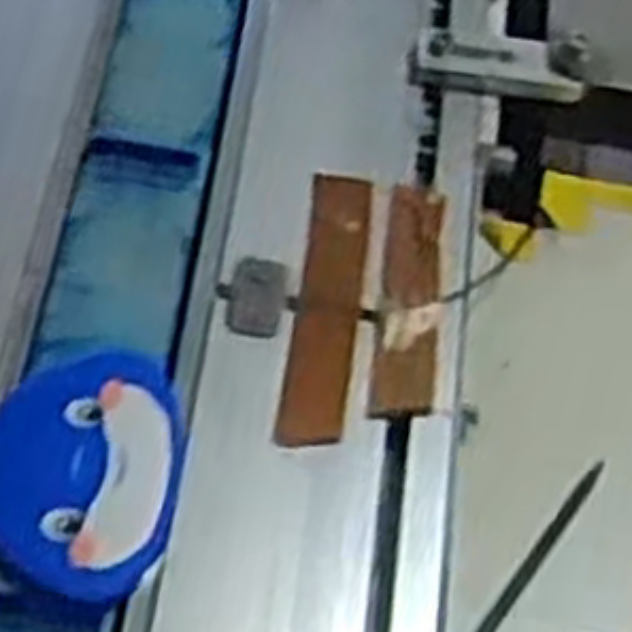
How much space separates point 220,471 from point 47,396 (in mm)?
66

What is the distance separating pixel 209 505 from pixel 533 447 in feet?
0.48

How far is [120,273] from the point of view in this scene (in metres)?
0.56

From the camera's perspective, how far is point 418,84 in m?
0.65

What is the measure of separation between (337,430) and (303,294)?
62 millimetres

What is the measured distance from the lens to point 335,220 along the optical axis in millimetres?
586

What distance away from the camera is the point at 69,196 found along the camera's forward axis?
0.59 meters

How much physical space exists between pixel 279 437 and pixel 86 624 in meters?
0.10

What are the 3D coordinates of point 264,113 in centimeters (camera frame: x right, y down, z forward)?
(-2.1, -8.1, 61.5)

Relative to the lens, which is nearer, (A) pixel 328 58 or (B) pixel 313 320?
(B) pixel 313 320

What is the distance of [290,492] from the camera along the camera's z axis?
519 millimetres

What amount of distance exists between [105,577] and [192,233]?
0.480ft

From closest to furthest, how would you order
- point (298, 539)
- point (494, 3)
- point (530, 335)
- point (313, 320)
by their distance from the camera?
point (298, 539), point (313, 320), point (530, 335), point (494, 3)

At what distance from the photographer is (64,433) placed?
51.7 cm

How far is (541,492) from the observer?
583 mm

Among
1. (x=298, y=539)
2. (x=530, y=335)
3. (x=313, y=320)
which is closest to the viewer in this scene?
(x=298, y=539)

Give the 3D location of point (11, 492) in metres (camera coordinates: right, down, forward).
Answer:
(-0.101, 0.059, 0.502)

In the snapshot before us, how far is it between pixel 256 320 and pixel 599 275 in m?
0.16

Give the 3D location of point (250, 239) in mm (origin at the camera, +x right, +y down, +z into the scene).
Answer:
(-25, -29, 577)

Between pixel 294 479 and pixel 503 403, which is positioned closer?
pixel 294 479

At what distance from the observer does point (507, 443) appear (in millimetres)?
594

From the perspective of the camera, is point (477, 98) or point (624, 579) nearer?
point (624, 579)

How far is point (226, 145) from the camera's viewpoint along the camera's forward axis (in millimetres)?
599
